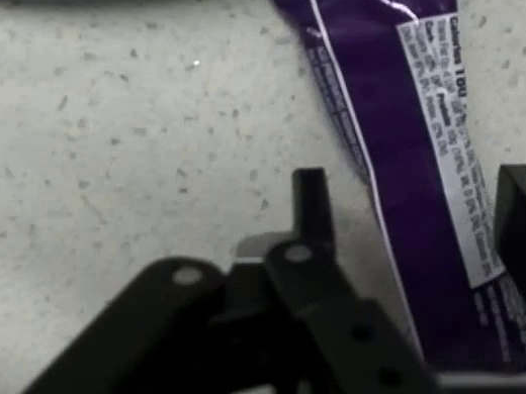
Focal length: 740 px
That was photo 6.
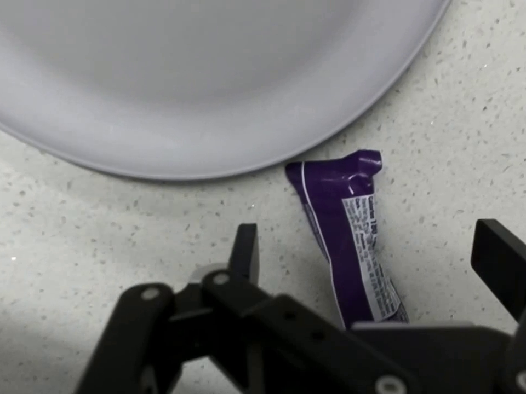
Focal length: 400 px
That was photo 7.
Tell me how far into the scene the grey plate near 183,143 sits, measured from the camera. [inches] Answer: Estimated at 7.9 in.
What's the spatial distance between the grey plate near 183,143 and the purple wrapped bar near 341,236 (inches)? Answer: Roughly 3.6 in in a straight line.
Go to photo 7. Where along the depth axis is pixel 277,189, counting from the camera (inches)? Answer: Roughly 8.6 in from the viewpoint.
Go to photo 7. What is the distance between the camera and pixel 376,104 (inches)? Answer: 8.0 in or so.
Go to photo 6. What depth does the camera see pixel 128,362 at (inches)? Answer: Depth: 3.9 in.
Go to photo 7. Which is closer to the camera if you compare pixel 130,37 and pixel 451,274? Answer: Pixel 130,37 is closest.
